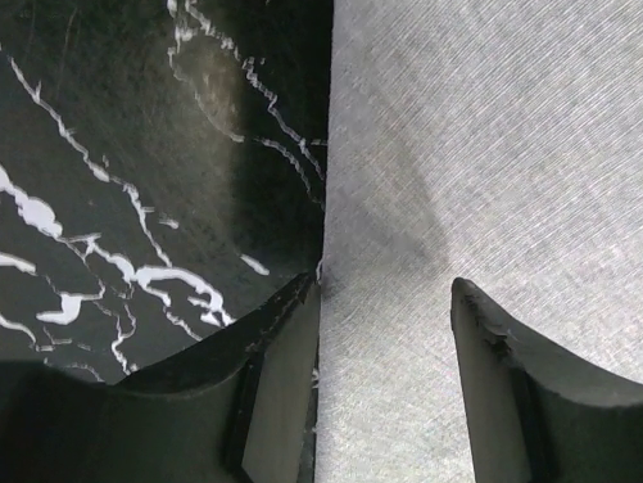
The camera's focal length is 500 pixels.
1. Which way must you shift to be aligned with the cloth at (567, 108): left or right?
right
2. 70 mm forward along the gripper axis — would that still leave it short of the cloth? Write 1 for yes and 0 for no.
0
